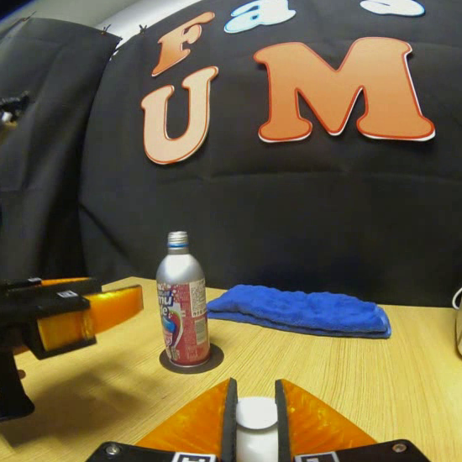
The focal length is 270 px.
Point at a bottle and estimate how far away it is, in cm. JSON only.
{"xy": [181, 301], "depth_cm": 30.2}
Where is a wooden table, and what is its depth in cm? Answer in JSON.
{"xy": [427, 410], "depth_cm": 21.0}
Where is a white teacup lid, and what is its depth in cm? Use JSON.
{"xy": [256, 417], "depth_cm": 11.0}
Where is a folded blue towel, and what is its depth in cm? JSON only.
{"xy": [301, 309], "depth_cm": 48.9}
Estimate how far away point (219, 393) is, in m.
0.13
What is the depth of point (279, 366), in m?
0.34
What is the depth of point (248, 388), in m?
0.29
